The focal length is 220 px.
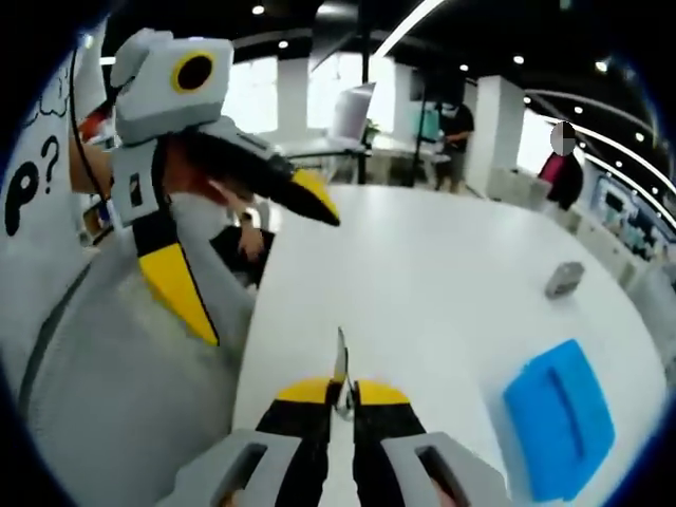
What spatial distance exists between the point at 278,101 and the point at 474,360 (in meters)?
4.367

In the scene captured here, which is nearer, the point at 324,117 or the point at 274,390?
the point at 274,390

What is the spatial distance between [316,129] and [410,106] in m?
1.887

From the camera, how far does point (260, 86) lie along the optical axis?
2.719m

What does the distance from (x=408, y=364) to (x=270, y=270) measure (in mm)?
229

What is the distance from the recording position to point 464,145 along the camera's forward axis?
187.2 centimetres

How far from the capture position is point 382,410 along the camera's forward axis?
0.244 feet

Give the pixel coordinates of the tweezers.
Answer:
(341, 364)

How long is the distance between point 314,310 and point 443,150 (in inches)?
95.33

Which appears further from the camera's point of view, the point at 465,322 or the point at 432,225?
the point at 432,225

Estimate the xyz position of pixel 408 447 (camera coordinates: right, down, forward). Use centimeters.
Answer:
(1.9, 5.1, 4.7)

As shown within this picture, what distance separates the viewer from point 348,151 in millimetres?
625

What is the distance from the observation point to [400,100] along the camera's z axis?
10.790 feet

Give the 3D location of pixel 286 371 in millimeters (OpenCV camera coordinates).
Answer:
(-53, 101, 200)

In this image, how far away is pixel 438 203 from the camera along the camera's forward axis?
0.602m

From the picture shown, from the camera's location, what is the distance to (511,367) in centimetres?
19.2

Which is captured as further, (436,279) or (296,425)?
(436,279)

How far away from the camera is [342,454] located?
0.137 metres
